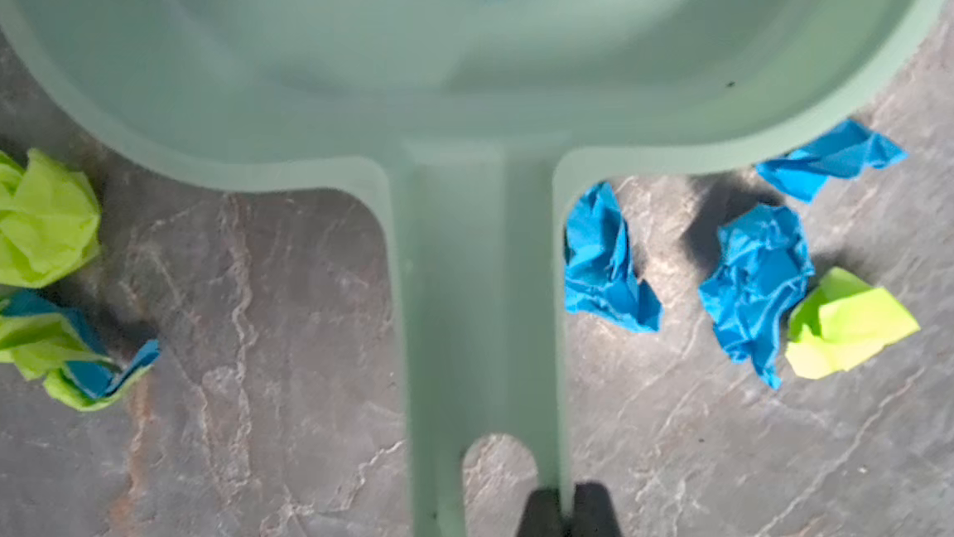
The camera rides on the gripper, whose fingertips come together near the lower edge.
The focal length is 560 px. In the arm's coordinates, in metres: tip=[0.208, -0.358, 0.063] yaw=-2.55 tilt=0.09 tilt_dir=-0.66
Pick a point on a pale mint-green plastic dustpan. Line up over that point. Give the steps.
Pale mint-green plastic dustpan: at (233, 2)
Going straight down, the gripper lands at: (555, 336)
Gap right in the picture ~ -0.062 m
Gap up in the picture ~ 0.075 m
Picture right, in the arm's axes = (cos(yaw), sin(yaw)) = (cos(-2.55), sin(-2.55)) = (-0.830, -0.558)
Picture up, in the arm's axes = (-sin(yaw), cos(yaw)) = (0.558, -0.830)
Move = gap right * picture right + gap up * picture up = -0.062 * (-0.830, -0.558) + 0.075 * (0.558, -0.830) = (0.093, -0.028) m
Goal = tip + move = (0.208, -0.358) + (0.093, -0.028) = (0.301, -0.386) m
Distance to move = sqrt(0.093**2 + (-0.028)**2) = 0.097 m
Lined up already (within 0.02 m)? 0.097 >= 0.02, so no
